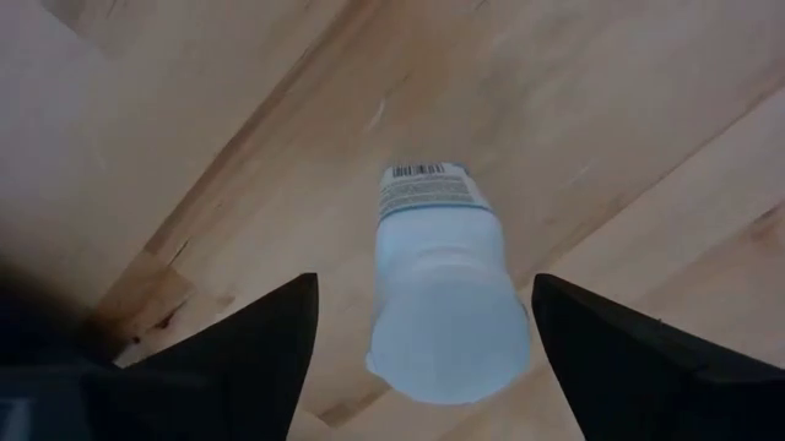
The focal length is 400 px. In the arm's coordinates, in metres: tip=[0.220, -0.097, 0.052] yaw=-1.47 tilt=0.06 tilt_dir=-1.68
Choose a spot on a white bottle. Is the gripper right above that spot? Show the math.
White bottle: pixel (448, 354)
Going straight down, the gripper lands at: (432, 293)
Gap right in the image ~ 0.002 m
Gap up in the image ~ -0.007 m
Image right, in the arm's axes = (cos(yaw), sin(yaw)) = (cos(-1.47), sin(-1.47)) = (0.101, -0.995)
Image up, in the arm's axes = (-sin(yaw), cos(yaw)) = (0.995, 0.101)
Move = gap right * image right + gap up * image up = 0.002 * (0.101, -0.995) + (-0.007) * (0.995, 0.101) = (-0.007, -0.003) m
Target = tip + move = (0.220, -0.097) + (-0.007, -0.003) = (0.213, -0.100) m
Length of the move = sqrt((-0.007)**2 + (-0.003)**2) = 0.008 m
Lined up (within 0.02 m)? 0.008 < 0.02, so yes
